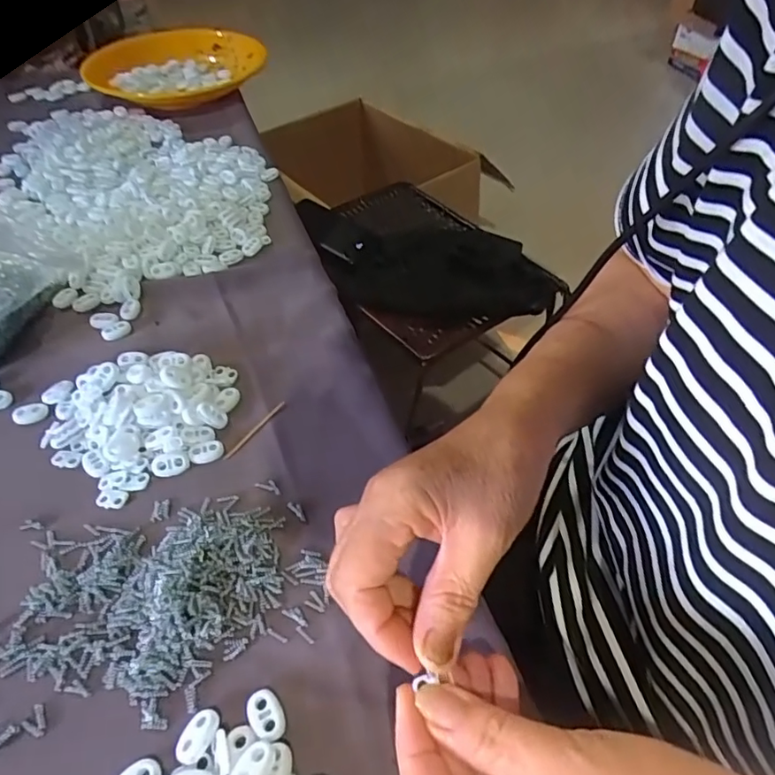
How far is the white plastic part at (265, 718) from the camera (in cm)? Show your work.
Endpoints: (265, 688), (266, 740)
Actual size ~ 2.5 cm
Apparent size = sqrt((266 - 265)**2 + (740 - 688)**2) = 52 px
Focal length ~ 550 px
Depth = focal length * actual size / apparent size = 550 * 2.5 / 52 = 26.4 cm
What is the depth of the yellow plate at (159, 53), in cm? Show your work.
Endpoints: (80, 76), (267, 61)
Actual size ~ 26.0 cm
Apparent size = sqrt((267 - 80)**2 + (76 - 61)**2) = 188 px
Depth = focal length * actual size / apparent size = 550 * 26.0 / 188 = 76.1 cm
